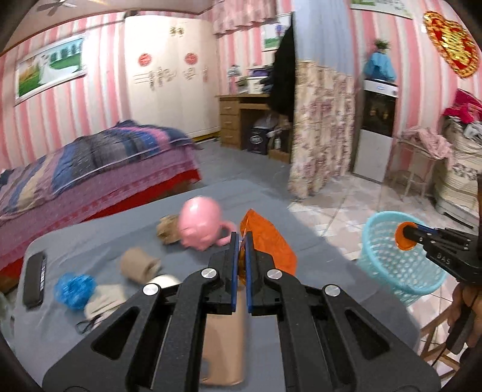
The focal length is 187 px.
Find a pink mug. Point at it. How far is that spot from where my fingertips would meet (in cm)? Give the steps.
Where the fingertips would meet: pixel (240, 240), depth ≈ 13.1 cm
Pink mug: pixel (199, 223), depth ≈ 29.2 cm
Ahead = object depth - fingertip depth = 29.2 - 13.1 = 16.1 cm
Right of the fingertips ≈ -6.7 cm
Down from the fingertips ≈ 1.6 cm
Straight-line distance = sqrt(ahead^2 + right^2 + down^2) = sqrt(16.1^2 + (-6.7)^2 + 1.6^2) = 17.5 cm
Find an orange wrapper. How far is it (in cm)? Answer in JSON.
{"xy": [268, 241], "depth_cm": 13.1}
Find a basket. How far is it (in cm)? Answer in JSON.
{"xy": [376, 241], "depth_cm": 38.7}
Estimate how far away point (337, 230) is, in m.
1.020
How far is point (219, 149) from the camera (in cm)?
248.1
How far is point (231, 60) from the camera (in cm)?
246.2
